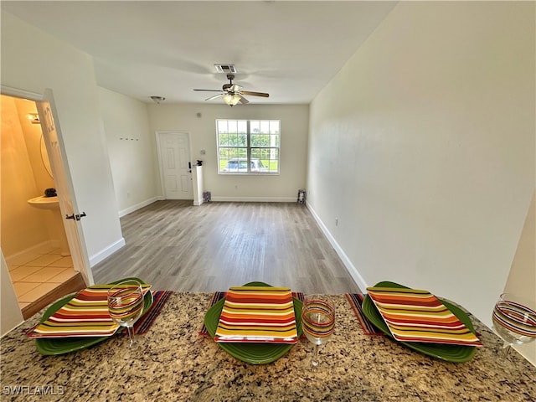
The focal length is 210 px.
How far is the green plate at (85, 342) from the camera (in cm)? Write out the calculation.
Opposite edges: (35, 339), (152, 305)
Actual size ≈ 35.3 cm
Apparent size = sqrt((152 - 35)^2 + (339 - 305)^2) = 122 px
Distance from the camera = focal length * actual size / apparent size = 210 * 35.3 / 122 = 60.8 cm
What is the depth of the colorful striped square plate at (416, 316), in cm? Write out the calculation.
Opposite edges: (367, 288), (481, 345)
Actual size ≈ 41.4 cm
Apparent size = sqrt((481 - 367)^2 + (345 - 288)^2) = 127 px
Distance from the camera = focal length * actual size / apparent size = 210 * 41.4 / 127 = 68.5 cm
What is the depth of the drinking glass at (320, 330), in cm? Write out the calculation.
Opposite edges: (317, 294), (317, 365)
Actual size ≈ 20.5 cm
Apparent size = 365 - 294 = 71 px
Distance from the camera = focal length * actual size / apparent size = 210 * 20.5 / 71 = 60.6 cm
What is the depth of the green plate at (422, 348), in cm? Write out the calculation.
Opposite edges: (361, 307), (476, 349)
Actual size ≈ 35.8 cm
Apparent size = sqrt((476 - 361)^2 + (349 - 307)^2) = 122 px
Distance from the camera = focal length * actual size / apparent size = 210 * 35.8 / 122 = 61.6 cm
